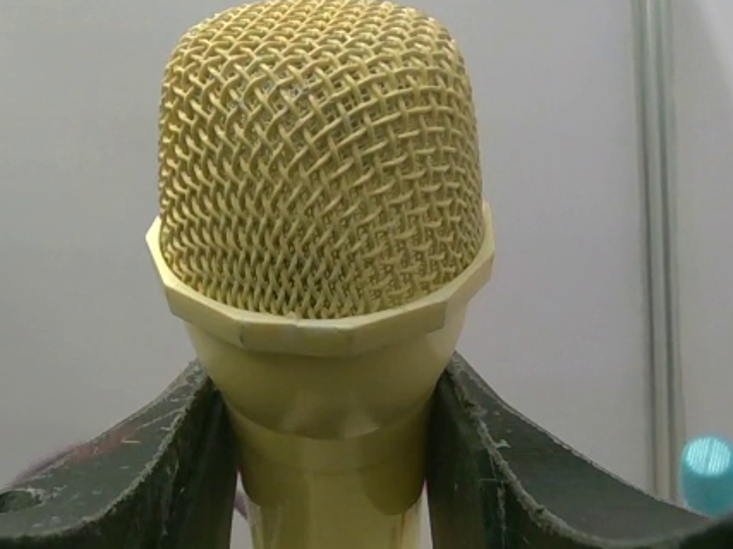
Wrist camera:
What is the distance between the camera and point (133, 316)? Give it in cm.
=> Measured from the camera, point (133, 316) is 73.7 cm away.
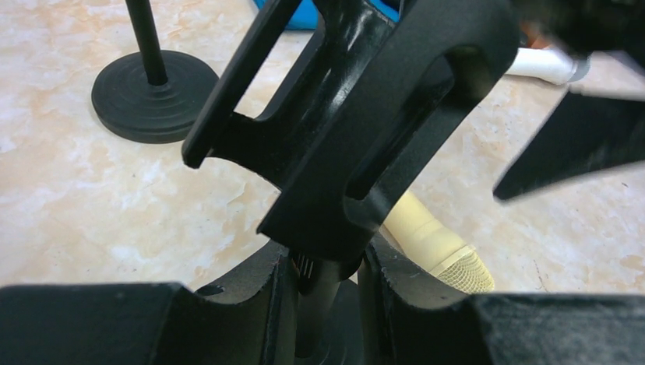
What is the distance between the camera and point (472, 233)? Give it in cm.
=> Measured from the camera, point (472, 233) is 29.9 cm away.
